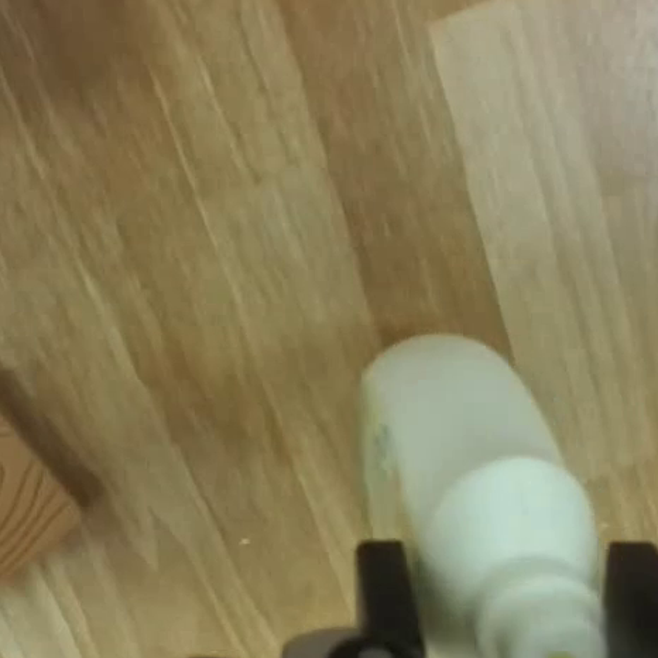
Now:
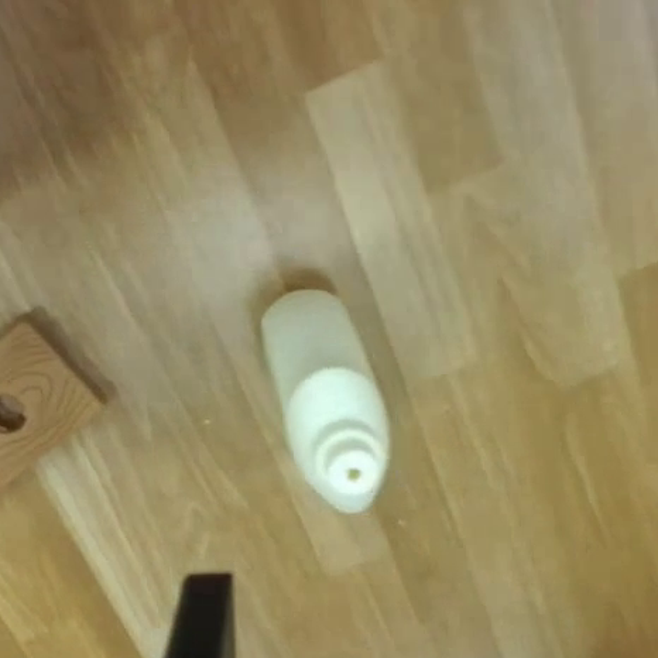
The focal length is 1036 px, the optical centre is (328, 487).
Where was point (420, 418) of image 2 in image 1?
hidden
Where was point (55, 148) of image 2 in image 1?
[26, 91]
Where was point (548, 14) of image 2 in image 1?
out of view
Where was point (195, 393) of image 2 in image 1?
[228, 495]
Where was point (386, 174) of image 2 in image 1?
[543, 161]
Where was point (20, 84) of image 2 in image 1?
out of view
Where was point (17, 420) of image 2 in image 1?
out of view
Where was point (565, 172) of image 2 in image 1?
out of view
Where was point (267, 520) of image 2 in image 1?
out of view
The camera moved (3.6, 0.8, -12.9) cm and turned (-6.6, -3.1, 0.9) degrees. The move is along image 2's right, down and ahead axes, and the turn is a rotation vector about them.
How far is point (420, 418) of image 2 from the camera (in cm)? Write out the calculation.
Match in image 1: hidden, so can't triangulate
Depth ≈ 36.6 cm
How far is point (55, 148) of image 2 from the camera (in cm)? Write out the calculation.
Match in image 1: (26, 91)
Lens distortion: small
With the camera's turn undone = (26, 91) rotated by (6.6, 3.1, -0.9) degrees = (65, -41)
Parallax in y = -41 - 148 = -189 px
Pixels from centre = -41 - 487 = -528 px
Depth = (focal length * move down - pixels from centre * move ahead) / parallax = (1036 * 0.8 - (-528) * (-12.9)) / (-189) = (828.8 - 6811.2) / (-189) = -5982.4 / (-189) = 31.7 cm
